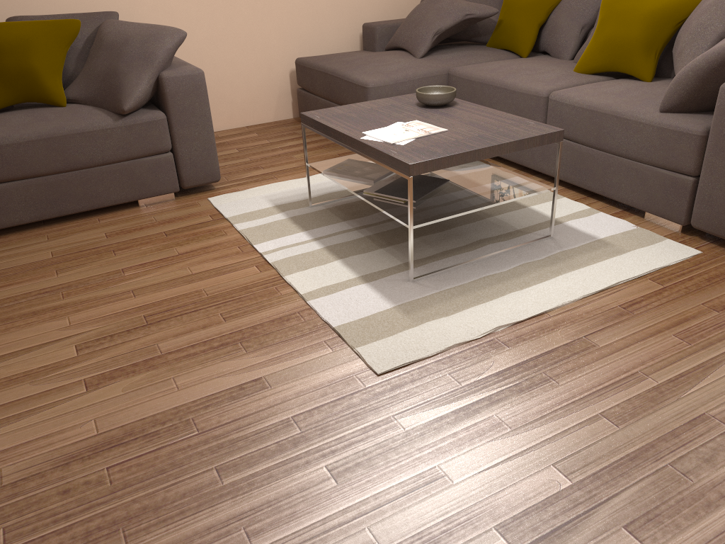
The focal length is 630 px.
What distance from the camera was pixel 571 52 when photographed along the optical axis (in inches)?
176

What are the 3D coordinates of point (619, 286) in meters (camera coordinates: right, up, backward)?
(1.12, -0.06, -2.73)

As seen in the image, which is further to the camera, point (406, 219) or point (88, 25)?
point (88, 25)

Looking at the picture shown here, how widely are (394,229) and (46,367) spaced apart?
1.78 meters

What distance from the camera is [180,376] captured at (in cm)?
230

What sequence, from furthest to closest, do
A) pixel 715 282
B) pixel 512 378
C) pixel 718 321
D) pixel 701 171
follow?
pixel 701 171 → pixel 715 282 → pixel 718 321 → pixel 512 378

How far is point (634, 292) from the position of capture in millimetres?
2684

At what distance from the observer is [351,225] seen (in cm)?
343

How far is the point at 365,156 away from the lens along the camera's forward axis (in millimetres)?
2903

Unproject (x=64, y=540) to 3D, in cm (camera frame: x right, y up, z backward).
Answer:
(-80, -72, -168)

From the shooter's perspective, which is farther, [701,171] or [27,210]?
[27,210]

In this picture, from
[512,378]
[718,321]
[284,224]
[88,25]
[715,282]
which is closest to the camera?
[512,378]

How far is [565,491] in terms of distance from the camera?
1.75 m

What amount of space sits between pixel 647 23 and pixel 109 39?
318cm

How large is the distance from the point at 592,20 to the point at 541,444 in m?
3.58

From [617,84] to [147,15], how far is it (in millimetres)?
3396

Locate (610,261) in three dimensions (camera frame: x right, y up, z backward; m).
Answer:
(1.15, 0.05, -2.92)

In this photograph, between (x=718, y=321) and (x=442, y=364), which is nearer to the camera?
(x=442, y=364)

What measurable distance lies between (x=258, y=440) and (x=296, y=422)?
14 cm

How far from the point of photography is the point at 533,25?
467 centimetres

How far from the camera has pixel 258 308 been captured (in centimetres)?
271

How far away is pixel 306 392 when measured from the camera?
218cm

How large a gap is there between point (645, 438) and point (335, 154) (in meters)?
3.21
